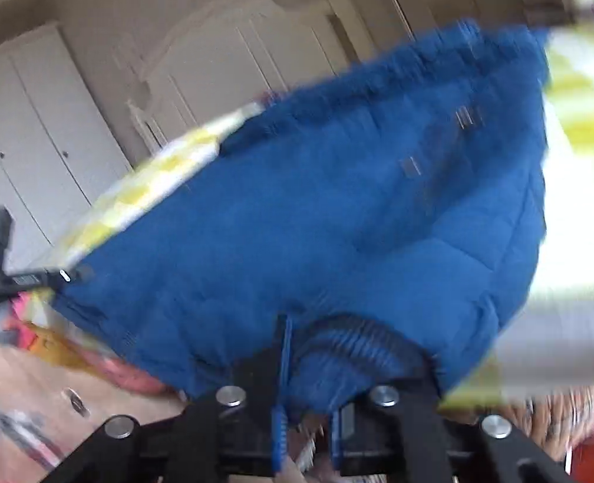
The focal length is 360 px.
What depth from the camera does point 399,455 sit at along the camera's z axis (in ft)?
0.209

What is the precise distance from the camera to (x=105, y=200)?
2.320 feet

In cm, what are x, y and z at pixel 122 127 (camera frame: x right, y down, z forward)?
(-121.2, -78.7, 223.6)

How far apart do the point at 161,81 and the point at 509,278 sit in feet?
6.853

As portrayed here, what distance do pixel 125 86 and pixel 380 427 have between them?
2450 millimetres

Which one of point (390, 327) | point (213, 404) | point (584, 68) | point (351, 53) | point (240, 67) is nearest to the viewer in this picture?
point (213, 404)

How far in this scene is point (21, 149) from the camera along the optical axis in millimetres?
1810

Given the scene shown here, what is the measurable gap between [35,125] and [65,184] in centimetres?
46.8

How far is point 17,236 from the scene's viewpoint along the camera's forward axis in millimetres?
1788

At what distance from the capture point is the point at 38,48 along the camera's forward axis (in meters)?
1.830

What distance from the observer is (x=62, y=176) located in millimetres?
2047

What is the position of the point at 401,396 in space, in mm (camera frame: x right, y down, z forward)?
(25, 38, 80)

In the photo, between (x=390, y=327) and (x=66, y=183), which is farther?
(x=66, y=183)

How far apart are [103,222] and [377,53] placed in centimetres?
114.1

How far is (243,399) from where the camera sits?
81 mm

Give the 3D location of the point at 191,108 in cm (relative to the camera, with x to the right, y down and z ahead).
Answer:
(-57.8, -71.6, 183.0)

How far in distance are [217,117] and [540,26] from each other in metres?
1.535

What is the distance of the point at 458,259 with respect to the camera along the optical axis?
4.58 inches

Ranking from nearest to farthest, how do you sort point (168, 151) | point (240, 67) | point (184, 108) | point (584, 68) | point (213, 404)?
point (213, 404)
point (584, 68)
point (168, 151)
point (240, 67)
point (184, 108)

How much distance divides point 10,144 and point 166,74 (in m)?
1.168

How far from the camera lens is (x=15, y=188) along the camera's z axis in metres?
1.784

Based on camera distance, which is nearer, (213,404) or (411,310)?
(213,404)

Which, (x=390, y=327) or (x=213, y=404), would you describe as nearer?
(x=213, y=404)
